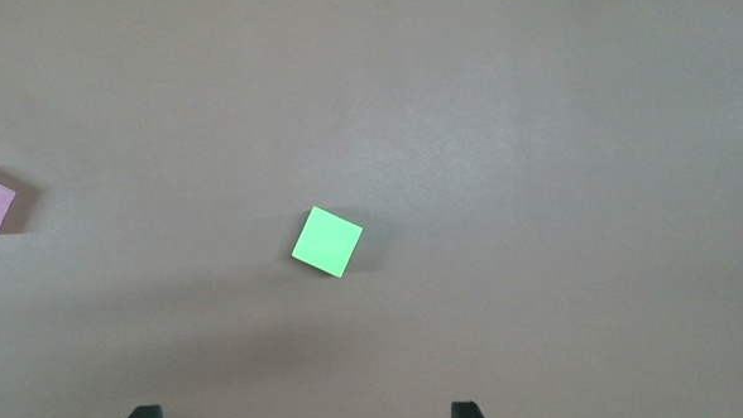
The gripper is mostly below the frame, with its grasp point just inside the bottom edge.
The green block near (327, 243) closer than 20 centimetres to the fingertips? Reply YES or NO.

NO

